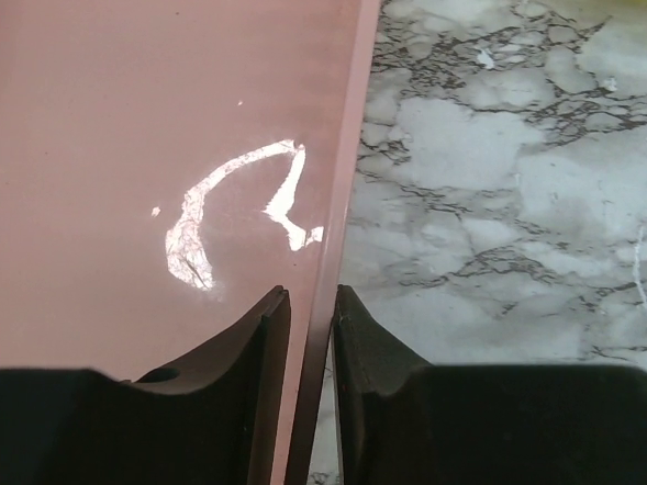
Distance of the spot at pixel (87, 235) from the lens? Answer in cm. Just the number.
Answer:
20.3
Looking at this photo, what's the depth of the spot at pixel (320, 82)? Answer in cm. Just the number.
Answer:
19.7
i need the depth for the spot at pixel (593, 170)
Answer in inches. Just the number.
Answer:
7.3
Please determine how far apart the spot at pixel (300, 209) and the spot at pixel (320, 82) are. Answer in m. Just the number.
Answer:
0.059
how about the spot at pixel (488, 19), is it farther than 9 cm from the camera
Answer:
Yes
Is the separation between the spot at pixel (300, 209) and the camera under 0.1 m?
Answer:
No
